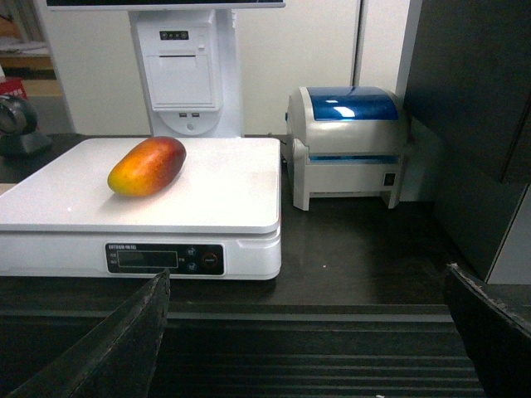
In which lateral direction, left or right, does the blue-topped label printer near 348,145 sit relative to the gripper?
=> right
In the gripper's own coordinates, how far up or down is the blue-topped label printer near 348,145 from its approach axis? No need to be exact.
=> down 10 cm
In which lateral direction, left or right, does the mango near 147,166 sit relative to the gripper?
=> left
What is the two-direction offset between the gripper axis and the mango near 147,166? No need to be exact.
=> left 16 cm / down 8 cm
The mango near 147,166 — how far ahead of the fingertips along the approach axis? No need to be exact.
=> around 28 cm
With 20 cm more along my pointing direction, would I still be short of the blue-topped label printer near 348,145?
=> yes
